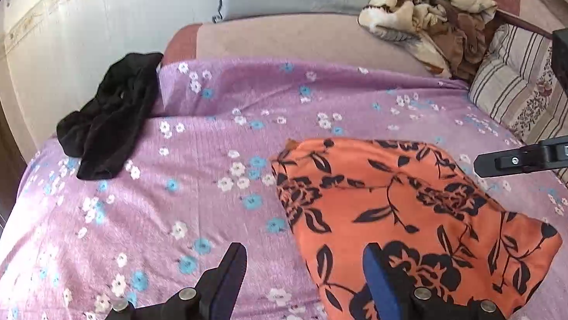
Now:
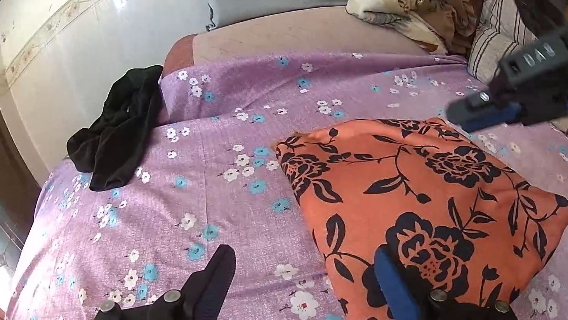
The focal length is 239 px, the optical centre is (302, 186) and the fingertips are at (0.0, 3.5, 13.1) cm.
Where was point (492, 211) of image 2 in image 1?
[474, 249]
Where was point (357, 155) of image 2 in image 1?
[350, 181]
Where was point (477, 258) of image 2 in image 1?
[463, 288]
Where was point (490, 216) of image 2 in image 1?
[473, 254]
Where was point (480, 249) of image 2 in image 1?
[466, 279]
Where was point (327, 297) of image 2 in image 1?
out of view
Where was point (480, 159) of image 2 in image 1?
[468, 192]
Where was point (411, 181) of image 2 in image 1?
[401, 212]
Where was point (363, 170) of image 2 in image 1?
[354, 198]
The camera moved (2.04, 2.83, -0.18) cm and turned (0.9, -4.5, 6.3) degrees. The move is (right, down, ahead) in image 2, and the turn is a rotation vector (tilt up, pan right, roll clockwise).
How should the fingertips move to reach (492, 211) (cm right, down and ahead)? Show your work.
Same point in image 1: (474, 249)
Lens distortion: too large to triangulate
Depth ≈ 15.1 cm
Right of the camera ≈ 15.6 cm
Down from the camera ≈ 2.1 cm
From the fingertips = (right, down, depth) - fingertips = (15.6, 2.1, 15.1) - (0.0, 3.5, 13.1) = (15.6, -1.4, 2.0) cm
Between the fingers? no
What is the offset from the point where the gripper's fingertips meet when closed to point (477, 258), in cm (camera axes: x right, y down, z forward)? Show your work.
Same point in image 1: (463, 288)
Lens distortion: too large to triangulate
Depth ≈ 12.0 cm
Right of the camera ≈ 11.4 cm
Down from the camera ≈ 4.7 cm
From the fingertips = (right, down, depth) - fingertips = (11.4, 4.7, 12.0) - (0.0, 3.5, 13.1) = (11.4, 1.2, -1.1) cm
Between the fingers? no
